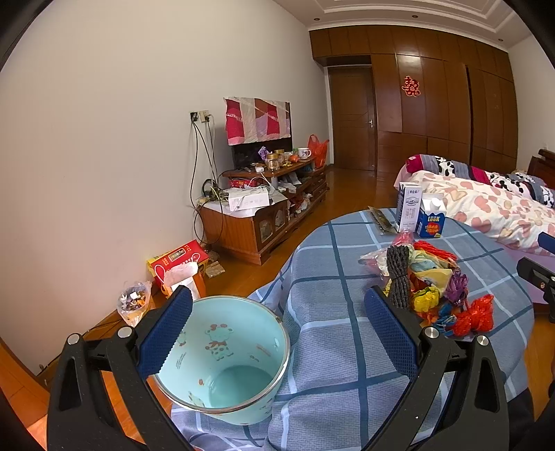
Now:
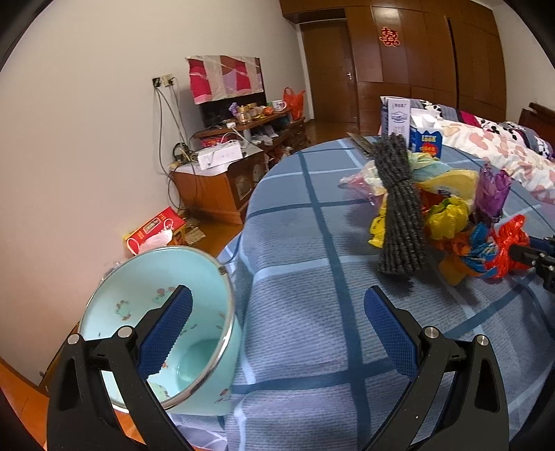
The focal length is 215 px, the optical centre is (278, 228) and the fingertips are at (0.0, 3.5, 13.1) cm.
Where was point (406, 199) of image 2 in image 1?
[401, 289]
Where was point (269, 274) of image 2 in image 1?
[312, 326]
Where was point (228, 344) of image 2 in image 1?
[285, 369]
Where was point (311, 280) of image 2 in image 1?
[339, 331]
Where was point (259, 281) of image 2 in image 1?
[305, 330]
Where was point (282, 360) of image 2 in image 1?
[317, 377]
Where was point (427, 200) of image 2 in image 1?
[418, 284]
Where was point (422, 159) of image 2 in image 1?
[418, 256]
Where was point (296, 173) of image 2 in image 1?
[328, 246]
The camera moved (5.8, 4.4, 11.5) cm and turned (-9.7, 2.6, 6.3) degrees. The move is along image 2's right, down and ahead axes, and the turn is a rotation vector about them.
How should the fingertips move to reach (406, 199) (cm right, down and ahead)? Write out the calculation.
Same point in image 1: (401, 289)
Lens distortion: too large to triangulate
Estimated depth: about 15.4 cm
Right of the camera: about 10.7 cm
Down from the camera: about -2.4 cm
From the fingertips = (right, down, depth) - fingertips = (10.7, -2.4, 15.4) - (0.0, 3.5, 13.1) = (10.7, -5.9, 2.3) cm
Between the fingers? no
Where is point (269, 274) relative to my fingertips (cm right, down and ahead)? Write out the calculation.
Same point in image 1: (312, 326)
Lens distortion: too large to triangulate
Estimated depth: about 19.1 cm
Right of the camera = (x - centre x) * depth / focal length = (269 - 278) * 19.1 / 215 = -0.8 cm
Down from the camera = (y - centre y) * depth / focal length = (274 - 228) * 19.1 / 215 = 4.1 cm
From the fingertips = (right, down, depth) - fingertips = (-0.8, 4.1, 19.1) - (0.0, 3.5, 13.1) = (-0.8, 0.6, 6.0) cm
Between the fingers? no
